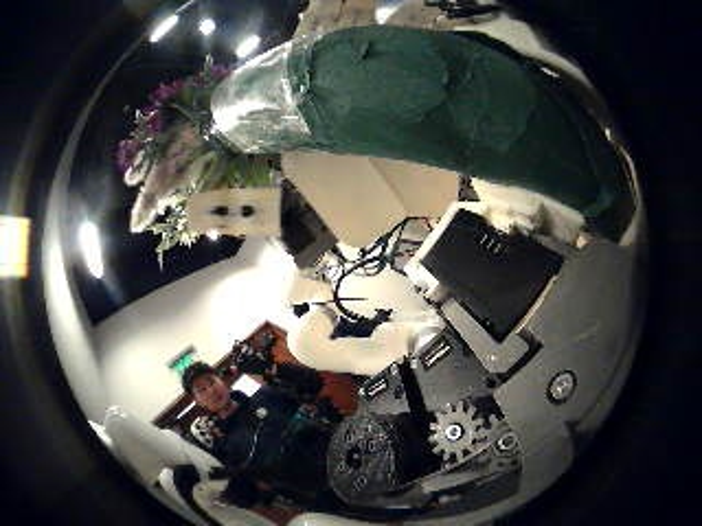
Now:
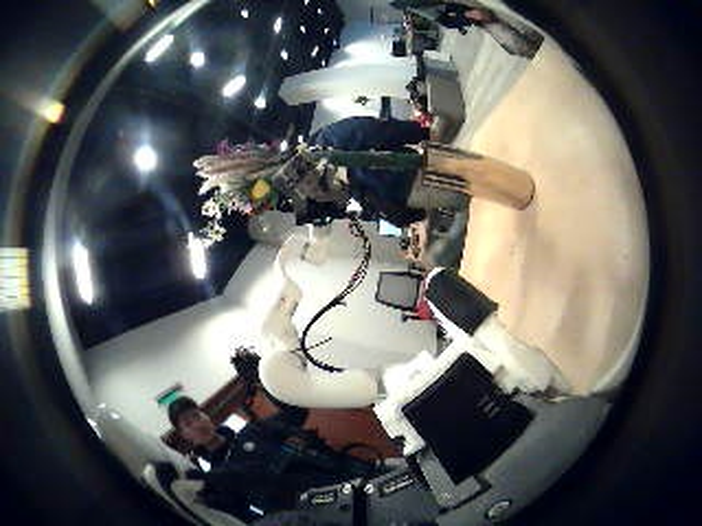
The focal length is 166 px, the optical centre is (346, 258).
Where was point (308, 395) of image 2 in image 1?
[339, 368]
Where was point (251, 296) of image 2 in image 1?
[265, 257]
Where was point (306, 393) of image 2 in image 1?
[337, 365]
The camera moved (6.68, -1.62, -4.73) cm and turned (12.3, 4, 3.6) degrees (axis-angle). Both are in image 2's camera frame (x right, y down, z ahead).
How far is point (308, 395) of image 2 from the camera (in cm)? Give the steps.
Same point in image 1: (339, 368)
Lens distortion: too large to triangulate
Depth by eye ~ 29.4 cm
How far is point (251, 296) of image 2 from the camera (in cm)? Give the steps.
Same point in image 1: (265, 257)
Lens distortion: too large to triangulate
Depth by eye ~ 249.0 cm
